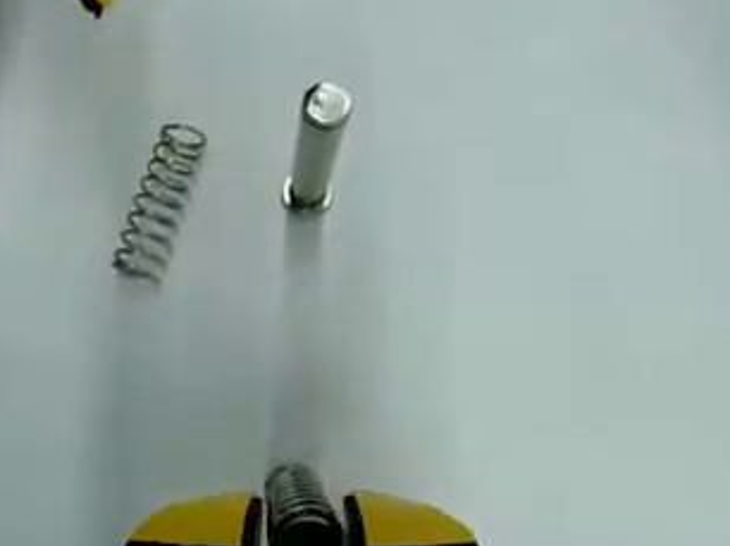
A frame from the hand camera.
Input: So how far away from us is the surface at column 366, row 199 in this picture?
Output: 173mm.
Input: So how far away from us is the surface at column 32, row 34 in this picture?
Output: 166mm.
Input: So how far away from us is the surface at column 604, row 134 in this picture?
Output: 205mm.
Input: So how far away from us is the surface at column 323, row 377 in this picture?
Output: 154mm.
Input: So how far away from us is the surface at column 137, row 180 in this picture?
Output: 159mm.
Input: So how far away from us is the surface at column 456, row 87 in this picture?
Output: 194mm.
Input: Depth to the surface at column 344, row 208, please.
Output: 170mm.
